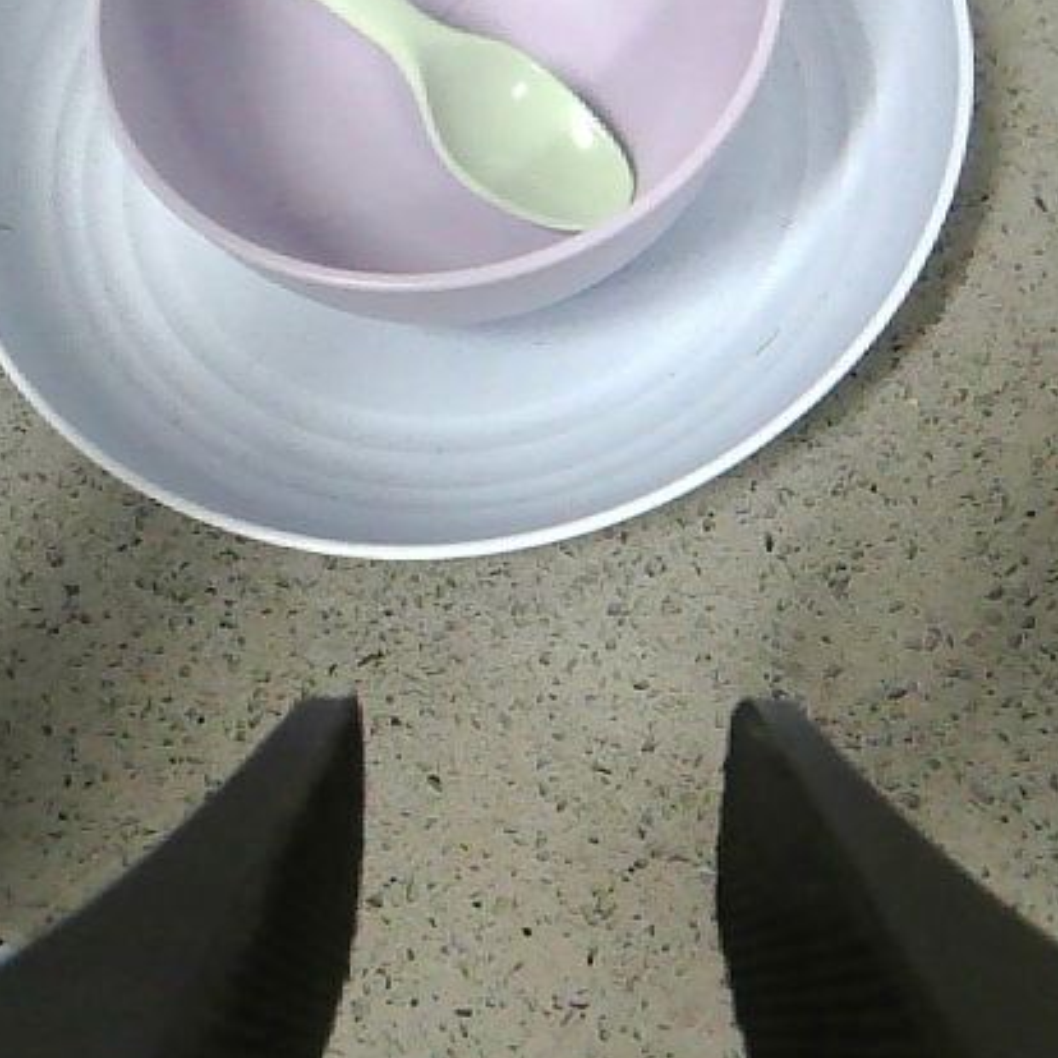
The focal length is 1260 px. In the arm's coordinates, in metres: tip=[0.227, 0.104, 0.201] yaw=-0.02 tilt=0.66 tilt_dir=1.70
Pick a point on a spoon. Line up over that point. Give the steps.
Spoon: pixel (514, 134)
Going straight down, the gripper lands at: (610, 819)
Error right in the image ≈ -0.021 m
Error up in the image ≈ 0.146 m
Image right, in the arm's axes = (cos(yaw), sin(yaw)) = (cos(-0.02), sin(-0.02)) = (1.000, -0.020)
Image up, in the arm's axes = (-sin(yaw), cos(yaw)) = (0.020, 1.000)
Move = error right × image right + error up × image up = -0.021 × (1.000, -0.020) + 0.146 × (0.020, 1.000) = (-0.018, 0.146) m
Target = tip + move = (0.227, 0.104) + (-0.018, 0.146) = (0.209, 0.250) m
Length of the move = √((-0.018)² + 0.146²) = 0.147 m
Lined up before moving (within 0.02 m)? 0.147 ≥ 0.02, so no
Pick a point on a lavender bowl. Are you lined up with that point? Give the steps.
Lavender bowl: pixel (264, 121)
Going straight down, the gripper lands at: (610, 819)
Error right in the image ≈ -0.075 m
Error up in the image ≈ 0.146 m
Image right, in the arm's axes = (cos(yaw), sin(yaw)) = (cos(-0.02), sin(-0.02)) = (1.000, -0.020)
Image up, in the arm's axes = (-sin(yaw), cos(yaw)) = (0.020, 1.000)
Move = error right × image right + error up × image up = -0.075 × (1.000, -0.020) + 0.146 × (0.020, 1.000) = (-0.072, 0.147) m
Target = tip + move = (0.227, 0.104) + (-0.072, 0.147) = (0.155, 0.251) m
Length of the move = √((-0.072)² + 0.147²) = 0.164 m
Lined up (within 0.02 m)? 0.164 ≥ 0.02, so no
